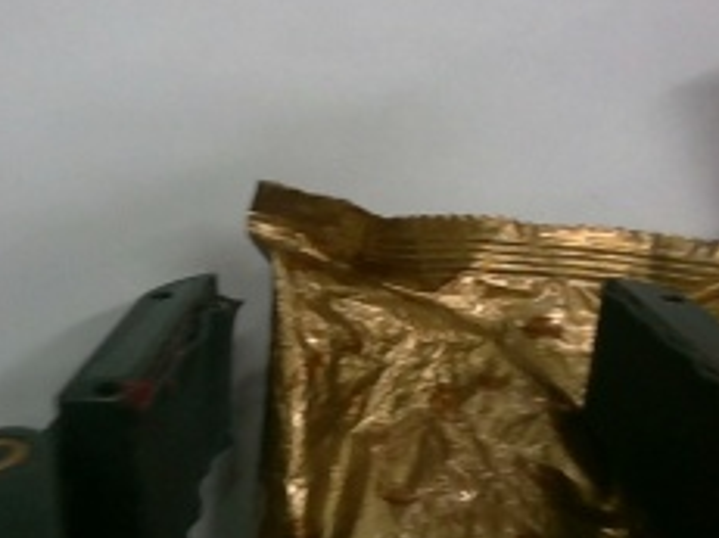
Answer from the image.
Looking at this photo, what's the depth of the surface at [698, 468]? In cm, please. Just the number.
7.3
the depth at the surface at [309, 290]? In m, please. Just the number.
0.086
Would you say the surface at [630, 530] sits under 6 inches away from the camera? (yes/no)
yes
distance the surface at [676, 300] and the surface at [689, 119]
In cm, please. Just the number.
6.7
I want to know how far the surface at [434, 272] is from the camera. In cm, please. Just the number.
9.5
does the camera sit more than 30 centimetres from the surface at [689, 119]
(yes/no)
no
